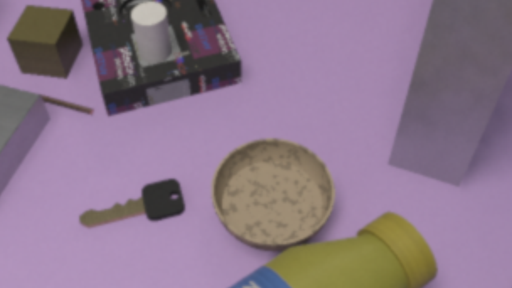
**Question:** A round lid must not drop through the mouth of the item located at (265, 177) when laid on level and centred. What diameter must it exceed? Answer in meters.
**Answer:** 0.052 meters.

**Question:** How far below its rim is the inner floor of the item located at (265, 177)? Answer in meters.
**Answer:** 0.012 meters.

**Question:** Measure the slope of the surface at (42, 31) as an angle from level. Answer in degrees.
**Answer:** 0 deg.

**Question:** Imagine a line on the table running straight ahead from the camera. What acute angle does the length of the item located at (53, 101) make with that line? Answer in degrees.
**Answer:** 71 deg.

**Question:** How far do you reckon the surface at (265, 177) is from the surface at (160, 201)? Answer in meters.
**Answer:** 0.049 meters.

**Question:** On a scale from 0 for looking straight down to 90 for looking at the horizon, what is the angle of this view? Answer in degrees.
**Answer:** 36 deg.

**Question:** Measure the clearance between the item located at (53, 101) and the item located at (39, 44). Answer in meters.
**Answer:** 0.014 meters.

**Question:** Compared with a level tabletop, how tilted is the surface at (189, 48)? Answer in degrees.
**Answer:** 0 deg.

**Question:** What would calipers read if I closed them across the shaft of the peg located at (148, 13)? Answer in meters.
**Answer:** 0.017 meters.

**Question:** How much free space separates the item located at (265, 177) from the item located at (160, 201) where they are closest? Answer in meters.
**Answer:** 0.014 meters.

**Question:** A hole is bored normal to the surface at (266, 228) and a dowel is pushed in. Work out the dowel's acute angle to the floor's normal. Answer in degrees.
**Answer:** 0 deg.

